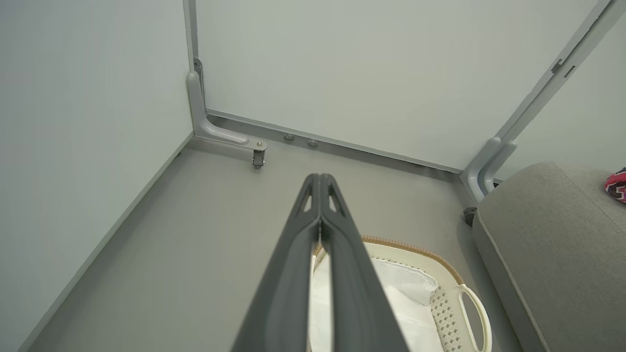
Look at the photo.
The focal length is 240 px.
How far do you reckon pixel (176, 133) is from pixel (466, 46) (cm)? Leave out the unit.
82.6
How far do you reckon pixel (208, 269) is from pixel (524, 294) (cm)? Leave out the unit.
71.0
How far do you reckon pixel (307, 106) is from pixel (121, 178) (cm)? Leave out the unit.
54.8
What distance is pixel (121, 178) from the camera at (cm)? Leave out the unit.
43.9
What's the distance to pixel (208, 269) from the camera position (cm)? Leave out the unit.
52.7
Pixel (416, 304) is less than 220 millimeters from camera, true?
no
